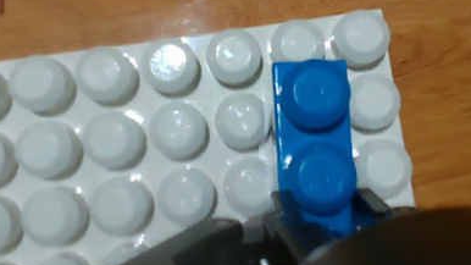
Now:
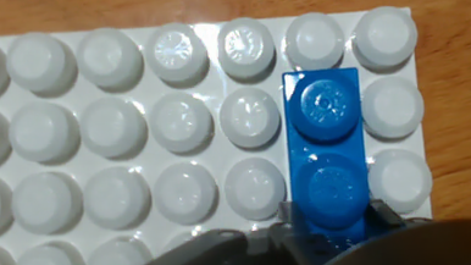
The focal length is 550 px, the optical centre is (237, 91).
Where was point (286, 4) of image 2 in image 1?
[290, 16]
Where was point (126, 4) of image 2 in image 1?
[139, 11]
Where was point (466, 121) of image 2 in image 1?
[454, 132]
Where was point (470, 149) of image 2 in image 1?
[457, 159]
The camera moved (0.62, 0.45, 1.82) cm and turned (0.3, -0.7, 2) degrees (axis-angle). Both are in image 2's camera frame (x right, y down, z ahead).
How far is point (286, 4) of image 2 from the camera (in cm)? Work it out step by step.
Match in image 1: (290, 16)
Lens distortion: small
With the camera's turn undone = (290, 16) rotated by (-0.3, 0.7, -2) degrees = (294, 17)
Parallax in y = 17 - 4 = 13 px
Pixels from centre = 17 - 91 = -74 px
Depth = (focal length × move down - pixels from centre × move ahead) / parallax = (550 × 0.45 - (-74) × 1.82) / 13 = (247.5 - (-134.68)) / 13 = 382.18 / 13 = 29.4 cm
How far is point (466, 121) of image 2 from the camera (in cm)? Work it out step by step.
Match in image 1: (454, 132)
Lens distortion: small
With the camera's turn undone = (454, 132) rotated by (-0.3, 0.7, -2) degrees = (463, 127)
Parallax in y = 127 - 121 = 6 px, too small to triangulate
Estimated depth ≈ 27.6 cm
